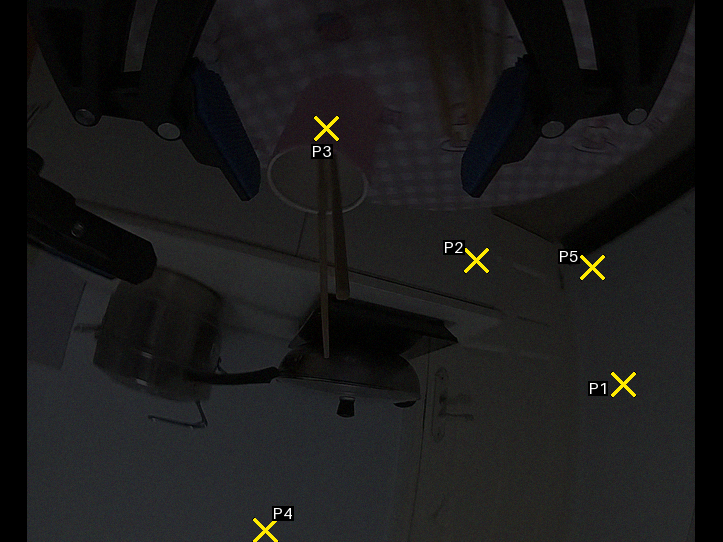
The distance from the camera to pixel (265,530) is 0.66 m.
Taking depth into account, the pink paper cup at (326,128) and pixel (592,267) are 1.70 m apart.
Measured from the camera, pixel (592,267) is 1.37 m away.
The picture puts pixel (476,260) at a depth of 0.60 m.
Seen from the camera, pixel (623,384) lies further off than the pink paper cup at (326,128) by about 0.80 m.
